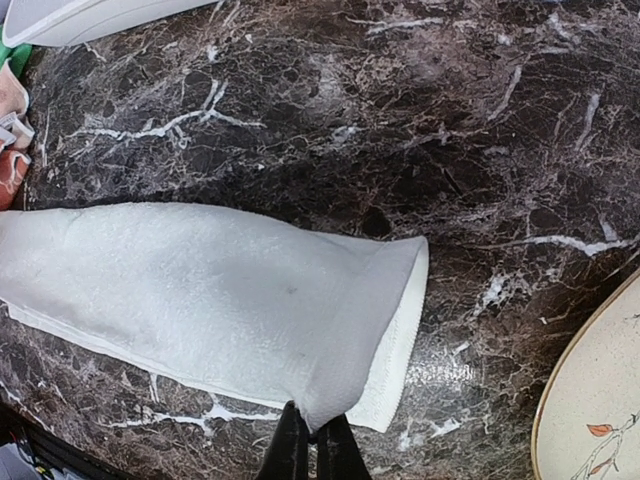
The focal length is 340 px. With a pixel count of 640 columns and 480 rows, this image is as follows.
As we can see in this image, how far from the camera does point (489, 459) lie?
17.3 cm

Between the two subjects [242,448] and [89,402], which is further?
[89,402]

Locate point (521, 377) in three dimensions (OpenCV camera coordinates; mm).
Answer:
(126, 81, 167)

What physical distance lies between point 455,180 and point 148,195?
0.213 m

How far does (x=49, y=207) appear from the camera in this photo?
0.943 ft

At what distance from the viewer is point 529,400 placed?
0.541ft

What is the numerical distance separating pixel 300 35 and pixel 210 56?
70mm

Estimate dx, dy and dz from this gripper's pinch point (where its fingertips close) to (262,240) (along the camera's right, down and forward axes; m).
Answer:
(-0.027, -0.052, 0.093)

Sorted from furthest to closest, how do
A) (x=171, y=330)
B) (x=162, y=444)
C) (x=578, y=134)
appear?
1. (x=162, y=444)
2. (x=171, y=330)
3. (x=578, y=134)

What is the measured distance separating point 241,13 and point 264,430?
304mm

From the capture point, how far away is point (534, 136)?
0.159 meters

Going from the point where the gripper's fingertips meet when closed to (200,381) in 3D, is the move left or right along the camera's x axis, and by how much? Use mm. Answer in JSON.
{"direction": "left", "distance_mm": 76}

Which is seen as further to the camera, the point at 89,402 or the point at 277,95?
the point at 89,402

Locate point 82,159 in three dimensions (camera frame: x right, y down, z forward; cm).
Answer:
(-21.4, -7.6, 26.6)

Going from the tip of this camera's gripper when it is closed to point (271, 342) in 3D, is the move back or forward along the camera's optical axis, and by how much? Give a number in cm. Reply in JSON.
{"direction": "forward", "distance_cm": 9.7}

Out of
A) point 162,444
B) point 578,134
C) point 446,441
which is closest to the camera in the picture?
point 578,134

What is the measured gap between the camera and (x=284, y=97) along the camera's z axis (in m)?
0.203

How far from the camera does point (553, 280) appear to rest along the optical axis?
6.30 inches

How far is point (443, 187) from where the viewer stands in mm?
178

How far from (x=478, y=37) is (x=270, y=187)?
0.160 metres

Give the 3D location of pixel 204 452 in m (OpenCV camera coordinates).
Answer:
(-0.089, 0.177, 0.240)

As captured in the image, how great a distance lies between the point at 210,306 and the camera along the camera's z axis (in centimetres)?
20.4

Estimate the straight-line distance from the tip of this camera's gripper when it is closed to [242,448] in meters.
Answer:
0.181

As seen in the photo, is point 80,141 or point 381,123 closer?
point 381,123

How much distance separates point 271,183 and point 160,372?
0.162 metres

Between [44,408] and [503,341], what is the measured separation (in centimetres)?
52.7

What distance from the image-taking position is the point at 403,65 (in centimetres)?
18.0
